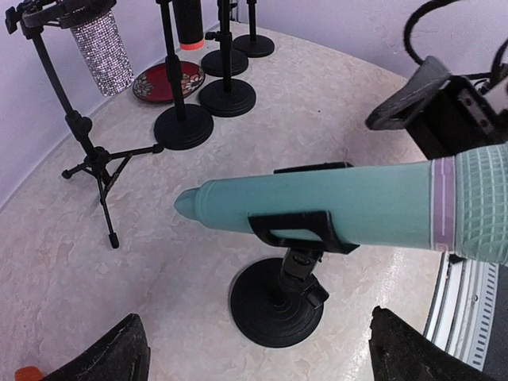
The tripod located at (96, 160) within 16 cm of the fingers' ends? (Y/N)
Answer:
N
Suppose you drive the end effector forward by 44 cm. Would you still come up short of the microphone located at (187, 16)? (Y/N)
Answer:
N
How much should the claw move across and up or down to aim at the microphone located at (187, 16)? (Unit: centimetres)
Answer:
In the plane perpendicular to the gripper's axis, the tool must move to align with the microphone located at (187, 16) by 8.1 cm to the left and 15.0 cm up.
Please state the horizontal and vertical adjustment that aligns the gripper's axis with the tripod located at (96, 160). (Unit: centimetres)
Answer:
To center the tripod located at (96, 160) on the tool axis, the gripper moves 22.2 cm to the left and 2.8 cm down.
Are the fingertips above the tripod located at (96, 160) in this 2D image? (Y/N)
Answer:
N.
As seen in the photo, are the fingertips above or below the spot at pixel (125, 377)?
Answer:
In the photo, the fingertips are above the spot at pixel (125, 377).
